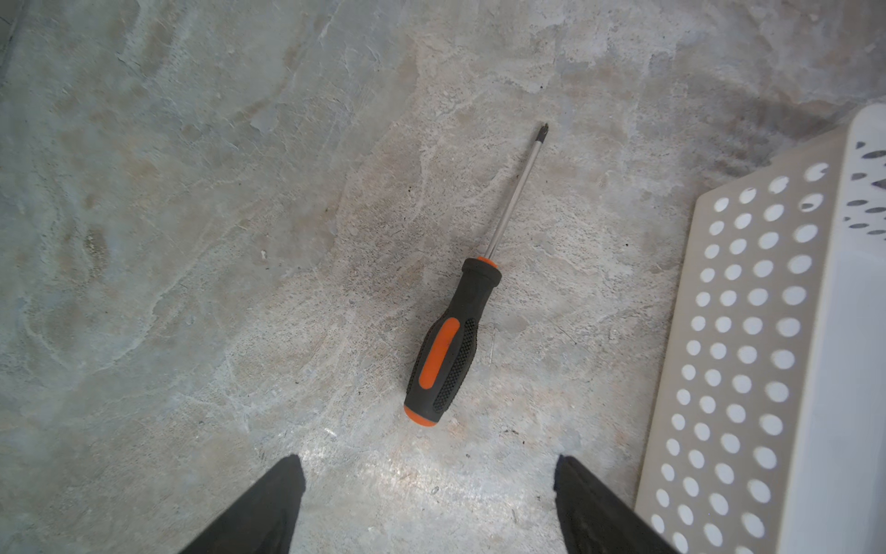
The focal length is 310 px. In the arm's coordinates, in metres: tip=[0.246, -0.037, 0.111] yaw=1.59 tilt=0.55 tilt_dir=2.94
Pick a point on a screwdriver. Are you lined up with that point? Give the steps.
Screwdriver: pixel (447, 351)
Going straight down, the gripper lands at: (418, 389)
Error right in the image ~ 0.016 m
Error up in the image ~ 0.020 m
Image right, in the arm's axes = (cos(yaw), sin(yaw)) = (cos(1.59), sin(1.59)) = (-0.019, 1.000)
Image up, in the arm's axes = (-sin(yaw), cos(yaw)) = (-1.000, -0.019)
Move = error right * image right + error up * image up = 0.016 * (-0.019, 1.000) + 0.020 * (-1.000, -0.019) = (-0.020, 0.016) m
Goal = tip + move = (0.246, -0.037) + (-0.020, 0.016) = (0.226, -0.021) m
Length of the move = sqrt((-0.020)**2 + 0.016**2) = 0.026 m
Lined up (within 0.02 m)? 0.026 >= 0.02, so no
